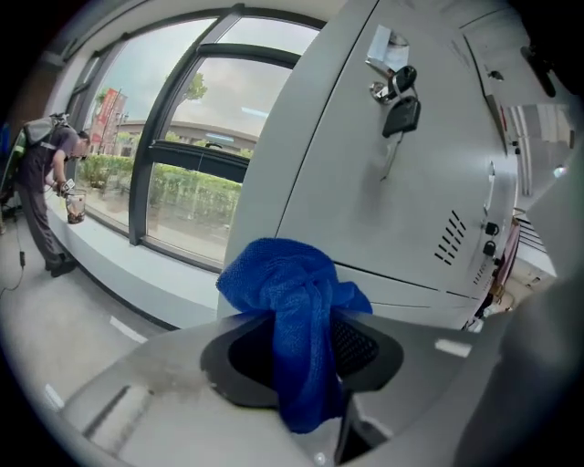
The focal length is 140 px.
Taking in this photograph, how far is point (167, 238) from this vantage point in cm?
76.8

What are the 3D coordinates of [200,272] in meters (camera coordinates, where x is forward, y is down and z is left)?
(0.795, 0.241, 0.631)

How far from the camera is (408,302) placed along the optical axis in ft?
0.421

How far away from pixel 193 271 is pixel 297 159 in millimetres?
1014

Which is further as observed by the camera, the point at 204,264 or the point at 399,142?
the point at 204,264

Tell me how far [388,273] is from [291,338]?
0.312ft

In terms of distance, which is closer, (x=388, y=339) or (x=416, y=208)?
(x=388, y=339)

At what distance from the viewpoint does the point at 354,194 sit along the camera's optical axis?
0.079 metres

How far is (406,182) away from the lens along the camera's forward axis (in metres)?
0.081

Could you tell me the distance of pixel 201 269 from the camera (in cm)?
81.7

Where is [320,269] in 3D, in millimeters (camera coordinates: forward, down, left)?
(101, 25, -19)

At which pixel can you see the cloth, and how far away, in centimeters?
(295, 300), 9.1 centimeters

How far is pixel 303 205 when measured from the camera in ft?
0.253

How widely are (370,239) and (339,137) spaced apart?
0.070 metres

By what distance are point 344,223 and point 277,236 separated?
4.4cm

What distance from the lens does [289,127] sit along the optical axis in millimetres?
62

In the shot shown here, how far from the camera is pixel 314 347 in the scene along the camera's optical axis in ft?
0.263

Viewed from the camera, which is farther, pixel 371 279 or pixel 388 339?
pixel 371 279

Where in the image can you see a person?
(40, 184)
